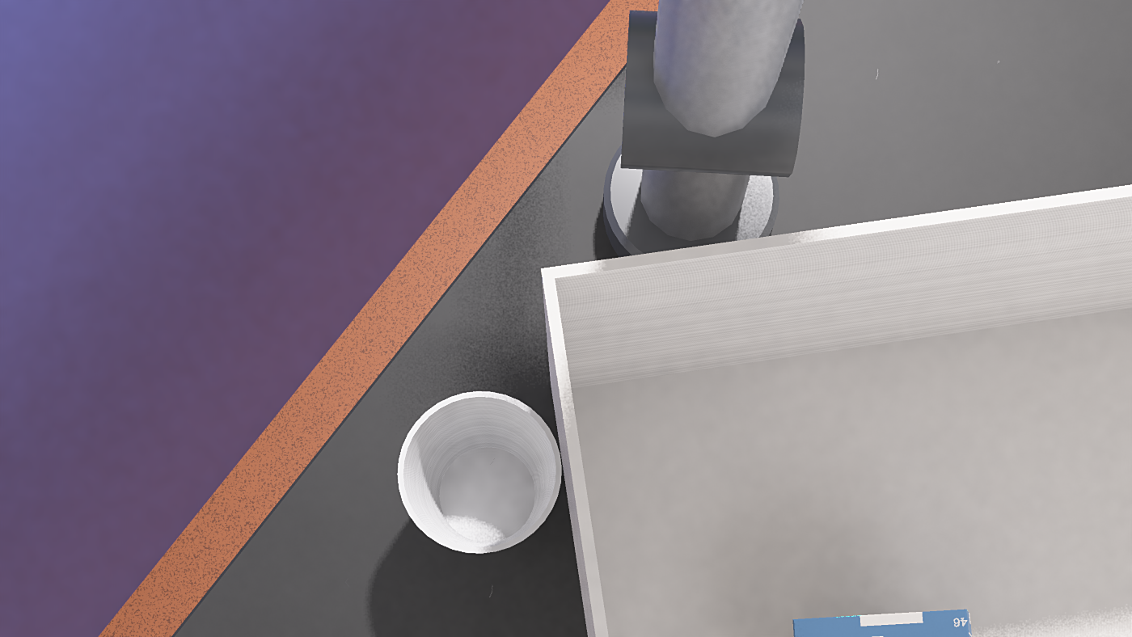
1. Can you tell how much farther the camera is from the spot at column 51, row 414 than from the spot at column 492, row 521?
0.253 meters
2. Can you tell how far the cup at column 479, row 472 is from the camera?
0.922 meters
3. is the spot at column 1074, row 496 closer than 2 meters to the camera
yes
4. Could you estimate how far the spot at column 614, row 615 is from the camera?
0.900 meters
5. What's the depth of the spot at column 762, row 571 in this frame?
0.906 meters
